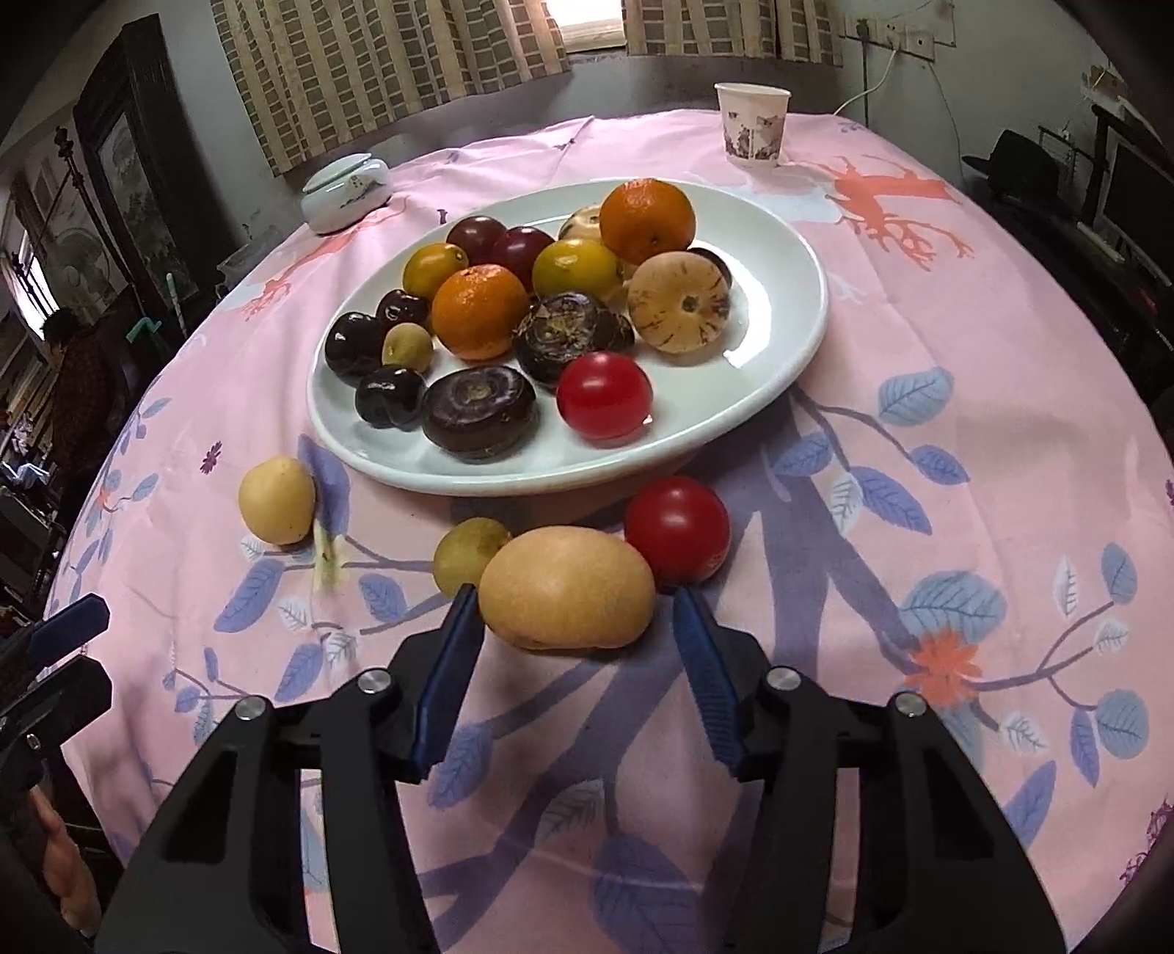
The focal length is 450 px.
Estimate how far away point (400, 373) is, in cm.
17.6
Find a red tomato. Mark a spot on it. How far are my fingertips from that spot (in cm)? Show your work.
Where the fingertips would meet: at (585, 604), depth ~ 12.9 cm
Red tomato: at (679, 525), depth ~ 11.7 cm
Ahead = object depth - fingertip depth = 11.7 - 12.9 = -1.2 cm
Right of the fingertips ~ 2.5 cm
Down from the fingertips ~ -2.5 cm
Straight-line distance = sqrt(ahead**2 + right**2 + down**2) = sqrt((-1.2)**2 + 2.5**2 + (-2.5)**2) = 3.7 cm
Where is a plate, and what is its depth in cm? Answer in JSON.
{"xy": [706, 392], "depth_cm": 16.5}
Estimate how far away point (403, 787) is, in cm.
10.6
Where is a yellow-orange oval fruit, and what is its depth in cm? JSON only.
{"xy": [560, 588], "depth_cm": 10.0}
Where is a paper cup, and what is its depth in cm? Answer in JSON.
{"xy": [752, 111], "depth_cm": 27.7}
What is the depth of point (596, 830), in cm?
9.4
